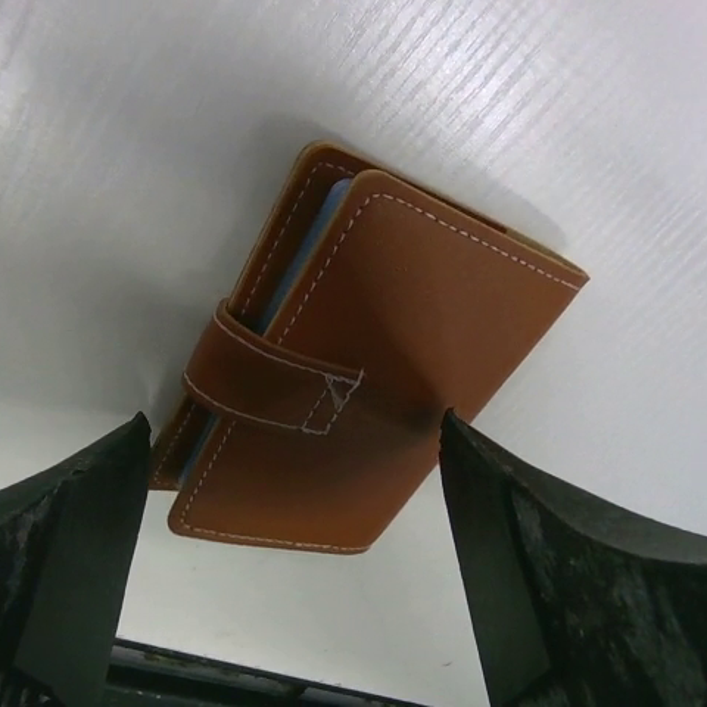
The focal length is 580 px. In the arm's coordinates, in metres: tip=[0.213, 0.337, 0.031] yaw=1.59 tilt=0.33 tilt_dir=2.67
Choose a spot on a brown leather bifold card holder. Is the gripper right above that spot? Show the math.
Brown leather bifold card holder: at (383, 308)
Where the gripper would land: (294, 433)
Offset right in the picture ≈ 0.021 m
Offset up in the picture ≈ 0.038 m
Picture right, in the arm's axes = (cos(yaw), sin(yaw)) = (cos(1.59), sin(1.59)) = (-0.019, 1.000)
Picture up, in the arm's axes = (-sin(yaw), cos(yaw)) = (-1.000, -0.019)
Move = offset right × picture right + offset up × picture up = 0.021 × (-0.019, 1.000) + 0.038 × (-1.000, -0.019) = (-0.038, 0.020) m
New position = tip + move = (0.213, 0.337) + (-0.038, 0.020) = (0.175, 0.357) m
Distance to move = √((-0.038)² + 0.020²) = 0.043 m
Lined up (within 0.02 m)? 0.043 ≥ 0.02, so no
